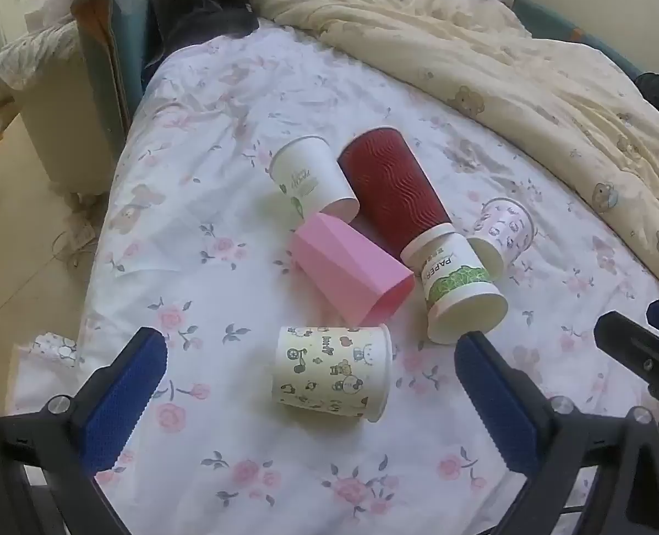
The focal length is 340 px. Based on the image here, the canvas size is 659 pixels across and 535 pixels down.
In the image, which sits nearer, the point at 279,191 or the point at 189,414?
the point at 189,414

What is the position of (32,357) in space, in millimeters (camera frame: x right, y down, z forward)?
(-567, 195, 453)

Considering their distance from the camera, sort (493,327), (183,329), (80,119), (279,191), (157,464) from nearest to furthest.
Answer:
(157,464)
(183,329)
(493,327)
(279,191)
(80,119)

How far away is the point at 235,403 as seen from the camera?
22.2 centimetres

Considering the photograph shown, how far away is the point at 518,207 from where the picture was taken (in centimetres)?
31.3

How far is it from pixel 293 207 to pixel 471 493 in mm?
317

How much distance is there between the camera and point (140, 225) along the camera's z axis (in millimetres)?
276

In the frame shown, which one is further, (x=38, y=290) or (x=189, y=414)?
(x=38, y=290)

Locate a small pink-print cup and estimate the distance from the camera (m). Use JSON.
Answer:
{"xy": [509, 226], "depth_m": 0.302}

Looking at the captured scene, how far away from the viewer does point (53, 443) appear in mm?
47

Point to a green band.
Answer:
(456, 283)

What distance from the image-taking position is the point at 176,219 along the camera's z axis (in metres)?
0.288

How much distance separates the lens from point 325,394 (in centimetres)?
19.9

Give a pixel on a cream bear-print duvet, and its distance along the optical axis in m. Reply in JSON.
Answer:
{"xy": [528, 64], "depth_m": 0.670}

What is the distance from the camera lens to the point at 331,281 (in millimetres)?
261

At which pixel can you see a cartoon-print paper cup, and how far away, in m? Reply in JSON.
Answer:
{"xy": [333, 373], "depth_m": 0.199}

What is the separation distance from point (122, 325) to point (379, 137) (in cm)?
29.1

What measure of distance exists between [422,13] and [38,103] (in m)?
1.220

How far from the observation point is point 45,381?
443mm

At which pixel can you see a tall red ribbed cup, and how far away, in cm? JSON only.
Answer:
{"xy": [391, 185], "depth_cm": 31.2}

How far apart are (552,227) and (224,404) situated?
1.447 ft

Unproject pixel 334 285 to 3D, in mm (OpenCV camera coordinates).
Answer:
(4, 14, 259)

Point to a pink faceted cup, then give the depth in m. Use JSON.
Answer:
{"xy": [352, 267], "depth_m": 0.251}
